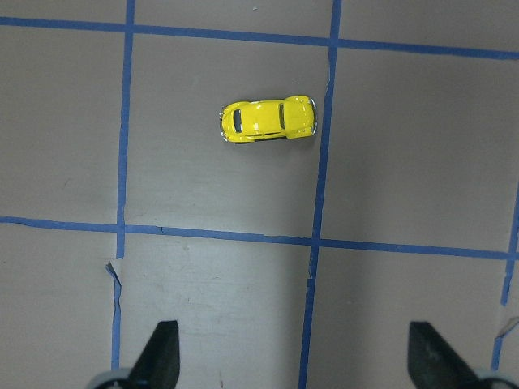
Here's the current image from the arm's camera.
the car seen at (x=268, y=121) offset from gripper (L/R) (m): left by 0.006
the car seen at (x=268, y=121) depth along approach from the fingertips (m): 0.275
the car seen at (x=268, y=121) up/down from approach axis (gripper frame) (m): up by 0.113
